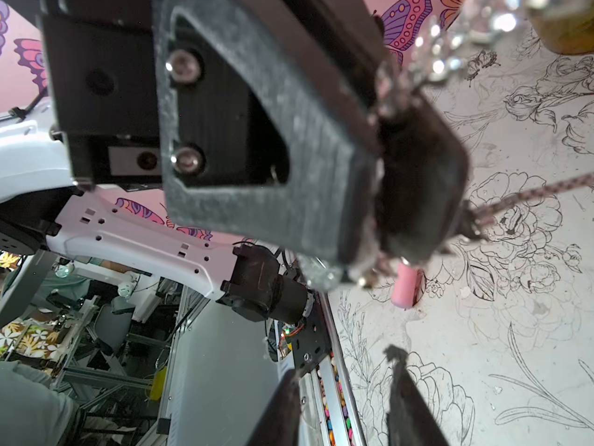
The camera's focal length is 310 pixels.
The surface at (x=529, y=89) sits 342mm from the camera.
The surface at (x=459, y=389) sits 286mm from the camera.
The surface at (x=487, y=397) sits 264mm from the camera.
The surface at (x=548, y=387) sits 230mm from the camera.
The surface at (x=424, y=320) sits 346mm from the camera.
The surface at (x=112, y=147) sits 106mm from the camera.
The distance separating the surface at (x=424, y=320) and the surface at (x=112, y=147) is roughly 337mm.
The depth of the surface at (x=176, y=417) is 770mm.
